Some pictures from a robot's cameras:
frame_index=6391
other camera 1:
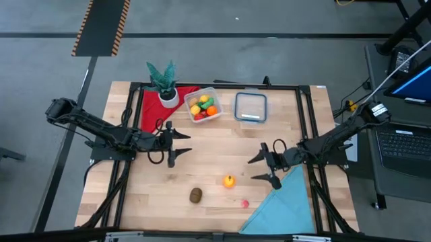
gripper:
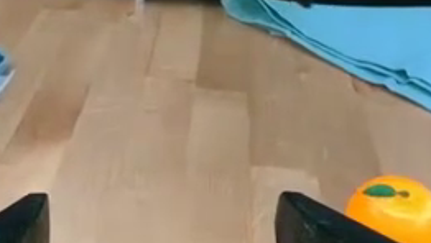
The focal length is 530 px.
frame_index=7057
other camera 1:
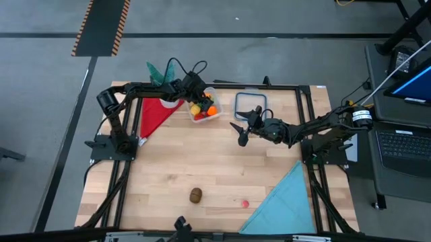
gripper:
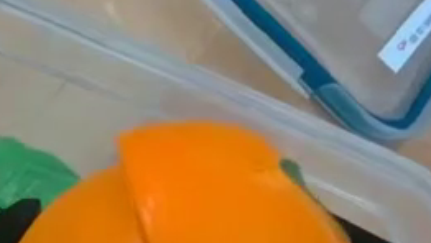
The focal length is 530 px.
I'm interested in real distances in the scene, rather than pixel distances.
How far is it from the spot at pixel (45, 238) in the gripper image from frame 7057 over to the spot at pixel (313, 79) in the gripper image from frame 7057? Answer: 18.8 cm
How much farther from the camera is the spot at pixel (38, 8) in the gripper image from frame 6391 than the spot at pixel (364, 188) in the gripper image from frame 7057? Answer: 43.6 cm
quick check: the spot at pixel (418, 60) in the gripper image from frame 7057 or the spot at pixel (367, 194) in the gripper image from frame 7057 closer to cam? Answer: The spot at pixel (367, 194) in the gripper image from frame 7057
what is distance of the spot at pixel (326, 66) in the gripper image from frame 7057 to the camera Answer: 24.9 cm
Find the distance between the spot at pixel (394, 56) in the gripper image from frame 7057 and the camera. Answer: 27.0 cm
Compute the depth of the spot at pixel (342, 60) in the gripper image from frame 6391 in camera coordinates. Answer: 53.8 cm
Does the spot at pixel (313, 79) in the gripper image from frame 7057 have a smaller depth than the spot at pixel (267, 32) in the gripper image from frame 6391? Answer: Yes
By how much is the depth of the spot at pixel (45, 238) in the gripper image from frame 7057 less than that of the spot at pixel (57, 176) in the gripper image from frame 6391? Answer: 30.6 cm
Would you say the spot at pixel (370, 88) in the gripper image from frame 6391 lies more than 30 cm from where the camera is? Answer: Yes
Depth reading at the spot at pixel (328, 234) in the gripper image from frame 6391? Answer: 9.1 cm
